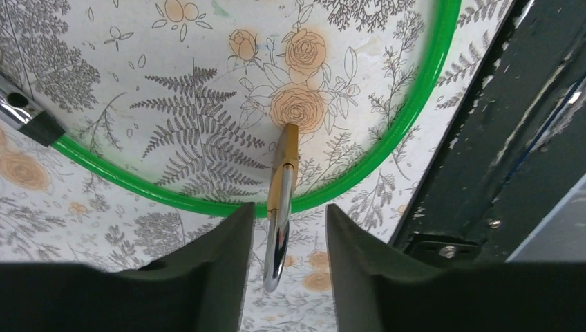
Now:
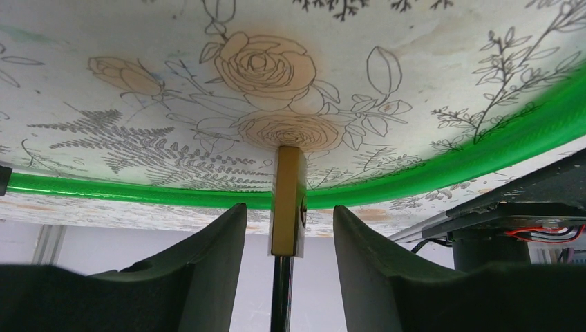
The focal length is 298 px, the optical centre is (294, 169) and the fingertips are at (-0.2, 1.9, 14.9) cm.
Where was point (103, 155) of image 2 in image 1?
[160, 122]
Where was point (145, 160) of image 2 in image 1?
[186, 135]
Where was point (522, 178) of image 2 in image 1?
[420, 188]
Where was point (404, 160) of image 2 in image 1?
[354, 150]
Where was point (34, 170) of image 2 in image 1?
[76, 142]
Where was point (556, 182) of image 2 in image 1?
[438, 194]
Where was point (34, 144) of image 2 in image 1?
[124, 100]
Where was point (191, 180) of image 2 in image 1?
[199, 174]
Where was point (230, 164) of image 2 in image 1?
[245, 146]
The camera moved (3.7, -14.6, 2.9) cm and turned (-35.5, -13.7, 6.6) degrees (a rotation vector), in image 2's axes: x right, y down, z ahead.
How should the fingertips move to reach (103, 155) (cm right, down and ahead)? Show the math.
Match in image 1: (160, 122)
Lens distortion: small
Corrected for the turn = (160, 122) rotated by (35.5, 13.7, -6.6) degrees = (193, -87)
Disparity in y = -87 - 155 = -242 px
Pixels from centre = -87 - 169 = -256 px
Depth = (focal length × move down - pixels from centre × move ahead) / disparity = (298 × (-14.6) - (-256) × 2.9) / (-242) = (-4350.8 - (-742.4)) / (-242) = -3608.4 / (-242) = 14.9 cm
Right of the camera = (x - centre x) × depth / focal length = (103 - 294) × 14.9 / 298 = -9.6 cm
Down from the camera = (y - centre y) × depth / focal length = (155 - 169) × 14.9 / 298 = -0.7 cm
Offset = (right, down, depth) - fingertips = (-9.6, -0.7, 14.9) - (-0.2, 1.9, 14.9) = (-9.4, -2.6, 0.0) cm
Would closing now pinch that exact spot? no
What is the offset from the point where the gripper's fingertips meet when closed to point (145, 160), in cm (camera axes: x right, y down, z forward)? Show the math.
Match in image 1: (186, 135)
Lens distortion: small
Corrected for the turn = (186, 135) rotated by (35.5, 13.7, -6.6) degrees = (227, -74)
Disparity in y = -74 - 160 = -234 px
Pixels from centre = -74 - 169 = -243 px
Depth = (focal length × move down - pixels from centre × move ahead) / disparity = (298 × (-14.6) - (-243) × 2.9) / (-234) = (-4350.8 - (-704.7)) / (-234) = -3646.1 / (-234) = 15.6 cm
Right of the camera = (x - centre x) × depth / focal length = (145 - 294) × 15.6 / 298 = -7.8 cm
Down from the camera = (y - centre y) × depth / focal length = (160 - 169) × 15.6 / 298 = -0.5 cm
Offset = (right, down, depth) - fingertips = (-7.8, -0.5, 15.6) - (-0.2, 1.9, 14.9) = (-7.6, -2.4, 0.7) cm
Would closing now pinch that exact spot? no
